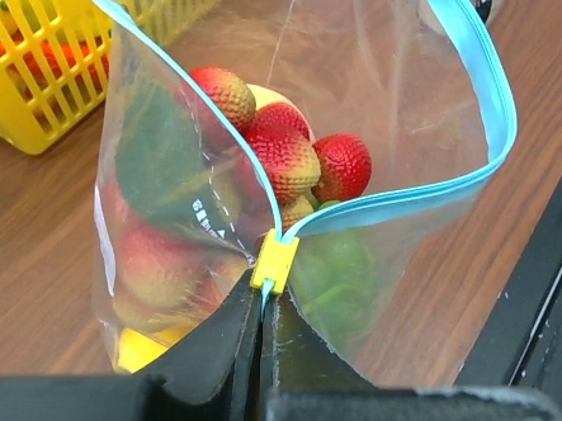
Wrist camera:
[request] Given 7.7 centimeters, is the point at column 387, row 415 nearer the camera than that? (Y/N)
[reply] Y
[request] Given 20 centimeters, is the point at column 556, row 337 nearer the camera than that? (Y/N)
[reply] N
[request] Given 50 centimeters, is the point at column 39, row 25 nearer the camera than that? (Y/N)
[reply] Y
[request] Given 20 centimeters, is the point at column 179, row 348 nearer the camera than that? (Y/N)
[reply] Y
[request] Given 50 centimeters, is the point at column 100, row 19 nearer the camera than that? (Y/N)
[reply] Y
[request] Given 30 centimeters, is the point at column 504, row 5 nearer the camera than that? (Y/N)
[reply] N
